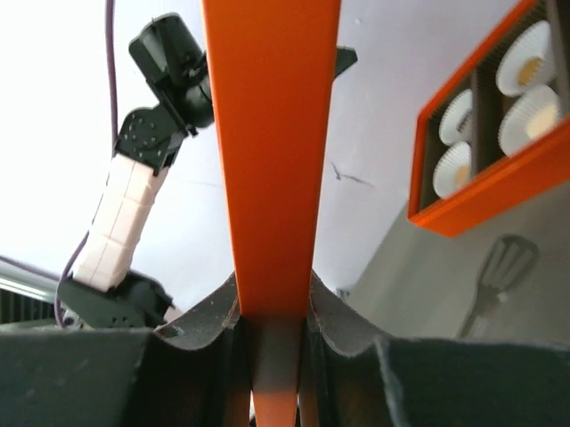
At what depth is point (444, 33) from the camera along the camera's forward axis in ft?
1.782

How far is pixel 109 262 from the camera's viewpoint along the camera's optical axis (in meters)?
0.446

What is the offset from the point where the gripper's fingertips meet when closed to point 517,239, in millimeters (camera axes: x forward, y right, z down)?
(192, 233, 3)

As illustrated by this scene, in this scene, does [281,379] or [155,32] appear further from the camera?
[155,32]

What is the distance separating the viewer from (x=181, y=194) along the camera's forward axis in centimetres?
72.5

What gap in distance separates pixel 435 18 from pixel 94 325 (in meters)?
0.668

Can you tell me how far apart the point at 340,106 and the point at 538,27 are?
0.298 meters

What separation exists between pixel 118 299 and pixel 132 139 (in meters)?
0.212

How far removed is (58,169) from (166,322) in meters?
0.454

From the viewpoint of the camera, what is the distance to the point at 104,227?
0.435 m

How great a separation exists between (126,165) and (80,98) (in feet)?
1.129

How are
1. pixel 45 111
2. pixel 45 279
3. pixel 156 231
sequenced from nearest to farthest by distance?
pixel 45 111 < pixel 156 231 < pixel 45 279

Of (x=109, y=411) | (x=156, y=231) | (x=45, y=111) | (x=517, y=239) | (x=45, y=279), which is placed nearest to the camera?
(x=109, y=411)

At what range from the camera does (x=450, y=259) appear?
0.434 m

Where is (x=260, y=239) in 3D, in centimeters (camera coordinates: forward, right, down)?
(6.4, -0.4, 0.4)

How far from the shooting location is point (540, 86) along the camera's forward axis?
0.338m

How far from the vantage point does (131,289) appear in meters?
0.480

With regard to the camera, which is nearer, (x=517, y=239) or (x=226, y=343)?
(x=226, y=343)

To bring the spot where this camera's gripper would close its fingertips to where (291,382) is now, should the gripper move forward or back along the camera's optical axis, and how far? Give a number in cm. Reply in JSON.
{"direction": "back", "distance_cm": 5.2}

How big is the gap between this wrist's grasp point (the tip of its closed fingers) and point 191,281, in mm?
741

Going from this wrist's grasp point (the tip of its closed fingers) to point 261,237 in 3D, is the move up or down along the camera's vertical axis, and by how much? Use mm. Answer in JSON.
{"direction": "up", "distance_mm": 16}

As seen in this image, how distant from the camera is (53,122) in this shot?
667 millimetres

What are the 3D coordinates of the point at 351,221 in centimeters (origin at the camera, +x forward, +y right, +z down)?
(73.1, 13.9, 1.0)

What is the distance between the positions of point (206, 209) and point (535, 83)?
1.923ft

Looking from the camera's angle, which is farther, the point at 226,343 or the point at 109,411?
the point at 226,343

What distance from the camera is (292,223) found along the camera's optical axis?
62mm

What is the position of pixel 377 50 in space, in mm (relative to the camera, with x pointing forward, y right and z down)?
(565, 151, -272)
